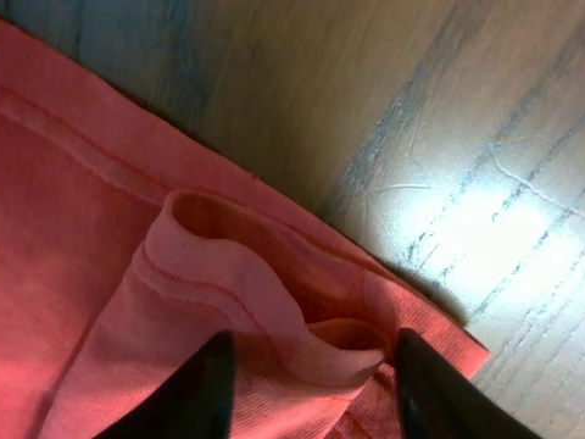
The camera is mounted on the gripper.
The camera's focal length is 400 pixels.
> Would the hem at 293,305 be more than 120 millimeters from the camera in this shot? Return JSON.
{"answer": false}
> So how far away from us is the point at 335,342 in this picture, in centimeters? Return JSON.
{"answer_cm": 9.3}
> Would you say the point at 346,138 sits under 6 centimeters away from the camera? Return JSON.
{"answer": false}
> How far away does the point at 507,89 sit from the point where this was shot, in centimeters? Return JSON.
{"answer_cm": 8.3}
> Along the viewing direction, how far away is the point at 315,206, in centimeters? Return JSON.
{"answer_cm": 9.4}
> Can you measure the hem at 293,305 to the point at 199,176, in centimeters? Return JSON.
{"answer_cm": 3.5}
